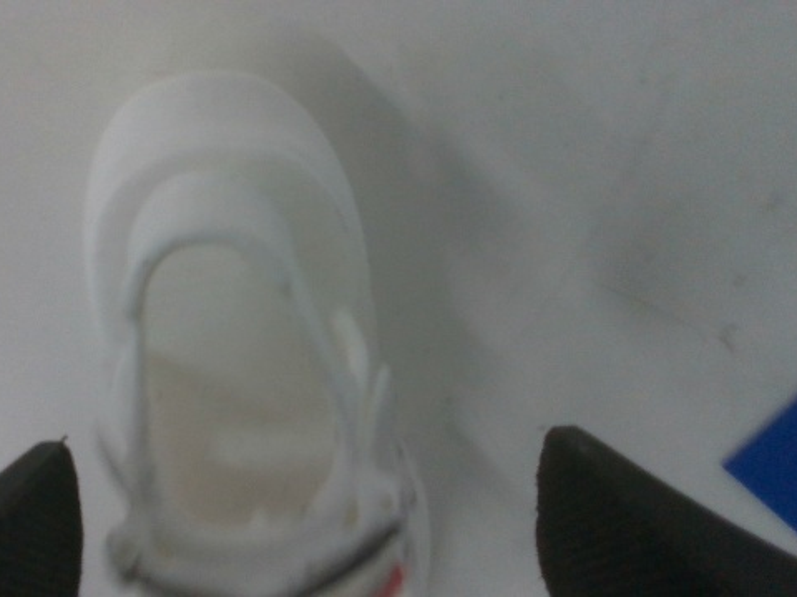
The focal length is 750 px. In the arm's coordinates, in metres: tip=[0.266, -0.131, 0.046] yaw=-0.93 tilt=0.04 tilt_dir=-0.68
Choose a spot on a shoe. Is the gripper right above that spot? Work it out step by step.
Shoe: at (234, 315)
Spot straight below the gripper: (302, 384)
Gap right in the image ≈ -0.012 m
Gap up in the image ≈ 0.015 m
Image right, in the arm's axes = (cos(yaw), sin(yaw)) = (cos(-0.93), sin(-0.93)) = (0.598, -0.802)
Image up, in the arm's axes = (-sin(yaw), cos(yaw)) = (0.802, 0.598)
Move = gap right × image right + gap up × image up = -0.012 × (0.598, -0.802) + 0.015 × (0.802, 0.598) = (0.005, 0.019) m
New position = tip + move = (0.266, -0.131) + (0.005, 0.019) = (0.271, -0.112) m
Length of the move = √(0.005² + 0.019²) = 0.01965 m
Lined up (within 0.02 m)? 0.01965 < 0.02, so yes
